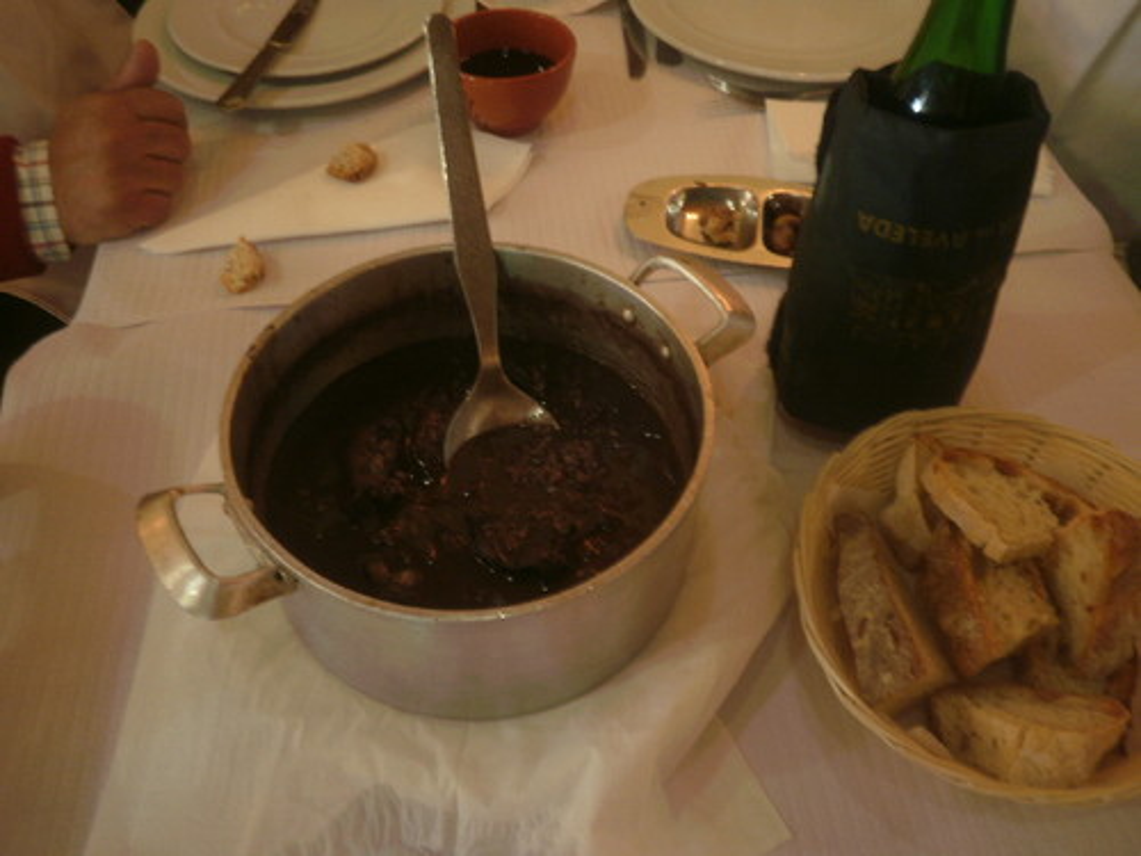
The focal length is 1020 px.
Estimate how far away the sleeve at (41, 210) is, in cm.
62.8
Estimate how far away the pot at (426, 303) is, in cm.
49.9
